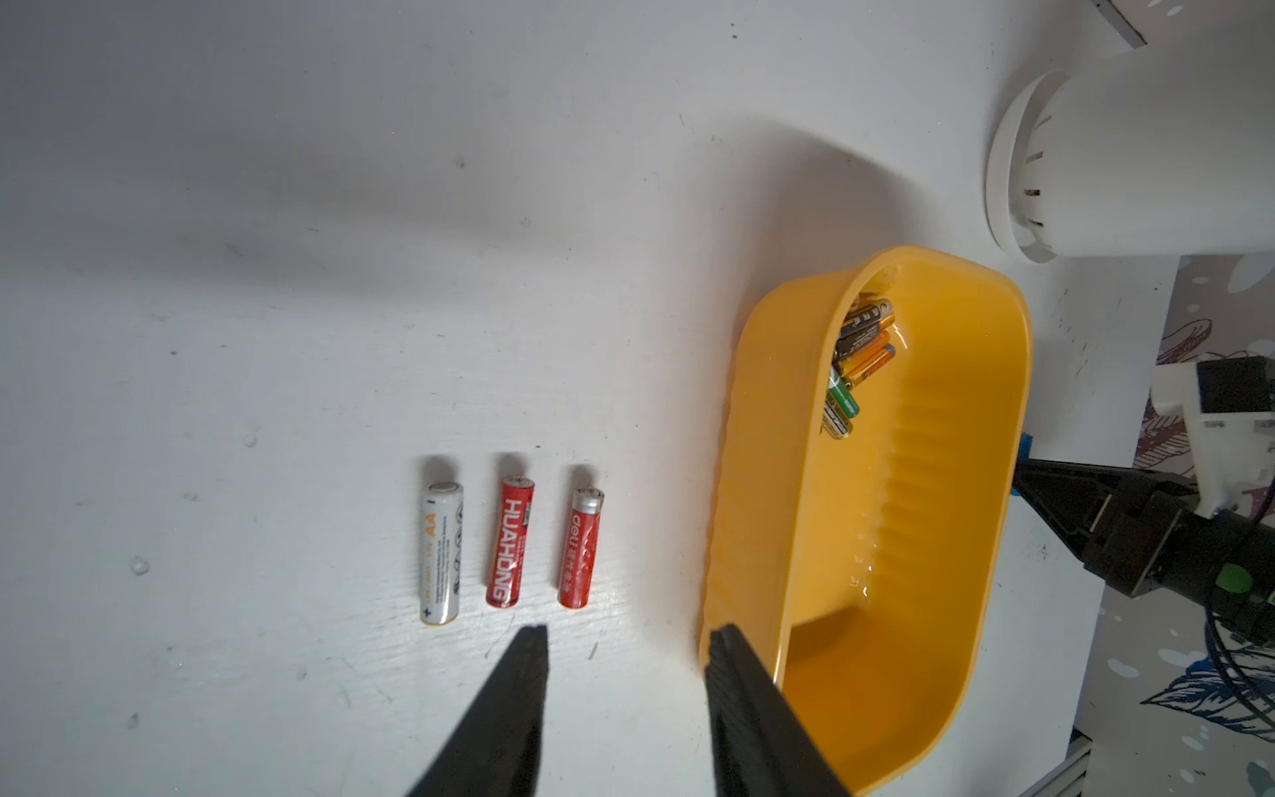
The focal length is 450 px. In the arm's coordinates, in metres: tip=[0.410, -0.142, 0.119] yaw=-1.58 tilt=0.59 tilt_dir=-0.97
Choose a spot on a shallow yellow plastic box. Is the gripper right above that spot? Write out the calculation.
Shallow yellow plastic box: pixel (856, 527)
Where the gripper would land: (520, 499)
Gap right in the picture: about 0.215 m
Gap up in the picture: about -0.058 m
Picture right, in the arm's axes = (cos(yaw), sin(yaw)) = (cos(-1.58), sin(-1.58)) = (-0.009, -1.000)
Picture up, in the arm's axes = (-sin(yaw), cos(yaw)) = (1.000, -0.009)
Move = gap right * picture right + gap up * picture up = 0.215 * (-0.009, -1.000) + (-0.058) * (1.000, -0.009) = (-0.060, -0.214) m
New position = tip + move = (0.410, -0.142) + (-0.060, -0.214) = (0.350, -0.356) m
Distance to move = sqrt((-0.060)^2 + (-0.214)^2) = 0.222 m
Lined up (within 0.02 m)? 0.222 >= 0.02, so no
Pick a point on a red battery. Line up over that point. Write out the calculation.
Red battery: pixel (586, 502)
Where the gripper would land: (520, 499)
Gap right in the picture: about 0.028 m
Gap up in the picture: about -0.006 m
Picture right, in the arm's axes = (cos(yaw), sin(yaw)) = (cos(-1.58), sin(-1.58)) = (-0.009, -1.000)
Picture up, in the arm's axes = (-sin(yaw), cos(yaw)) = (1.000, -0.009)
Move = gap right * picture right + gap up * picture up = 0.028 * (-0.009, -1.000) + (-0.006) * (1.000, -0.009) = (-0.006, -0.028) m
New position = tip + move = (0.410, -0.142) + (-0.006, -0.028) = (0.404, -0.170) m
Distance to move = sqrt((-0.006)^2 + (-0.028)^2) = 0.029 m
Lined up before the move (within 0.02 m)? 0.029 >= 0.02, so no
